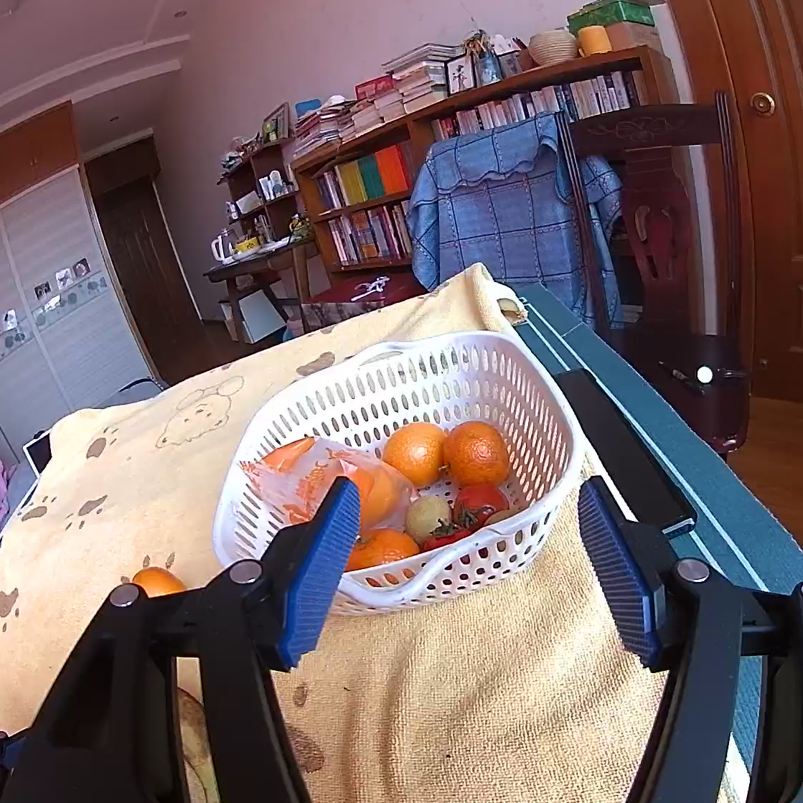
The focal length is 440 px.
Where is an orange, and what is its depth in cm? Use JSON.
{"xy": [412, 449], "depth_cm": 24.8}
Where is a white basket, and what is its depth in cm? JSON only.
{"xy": [456, 378], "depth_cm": 28.1}
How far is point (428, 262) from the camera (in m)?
1.306
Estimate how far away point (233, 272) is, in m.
2.218
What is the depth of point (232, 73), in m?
2.159
